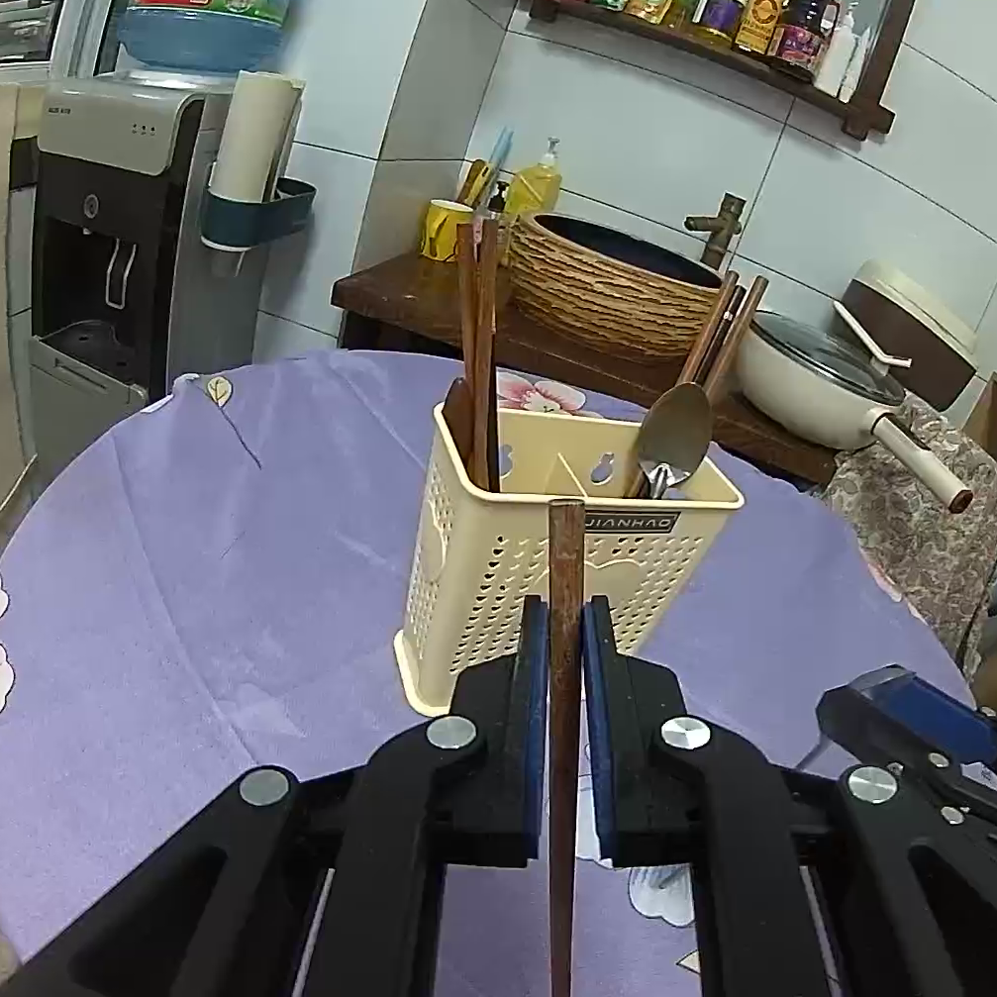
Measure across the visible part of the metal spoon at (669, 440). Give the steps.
True size ≈ 3.7 cm
Edge pixels: (640, 425), (703, 457)
Apparent size = √((703 − 640)² + (457 − 425)²) = 71 px
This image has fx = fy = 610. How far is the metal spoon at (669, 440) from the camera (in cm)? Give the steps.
Distance from the camera = focal length × true size / apparent size = 610 × 3.7 / 71 = 31.8 cm
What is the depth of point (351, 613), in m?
0.344
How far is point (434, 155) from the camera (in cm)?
99.0
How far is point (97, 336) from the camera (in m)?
0.758
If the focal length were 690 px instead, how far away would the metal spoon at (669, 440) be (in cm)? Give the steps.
Distance from the camera = focal length × true size / apparent size = 690 × 3.7 / 71 = 36.0 cm
